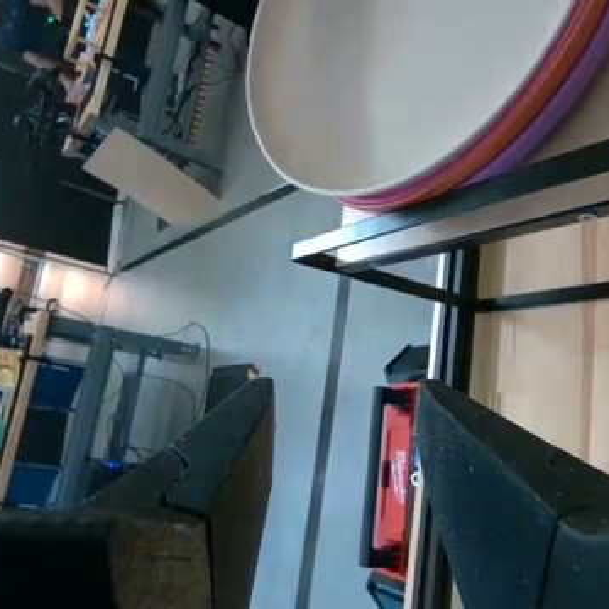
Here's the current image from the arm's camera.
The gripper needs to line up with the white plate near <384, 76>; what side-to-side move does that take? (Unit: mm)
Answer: right by 36
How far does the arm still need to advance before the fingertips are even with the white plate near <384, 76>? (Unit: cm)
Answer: 24.2
